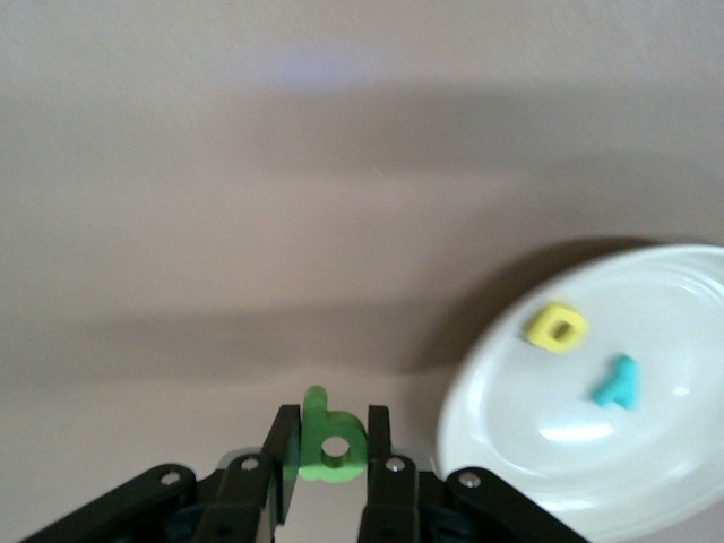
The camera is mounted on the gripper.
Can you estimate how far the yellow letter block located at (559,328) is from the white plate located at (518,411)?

0.055 meters.

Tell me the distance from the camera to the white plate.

0.243 meters.

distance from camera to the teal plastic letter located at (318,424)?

0.152 meters.

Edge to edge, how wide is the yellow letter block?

0.025 meters.

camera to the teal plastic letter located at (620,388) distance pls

0.236 meters.

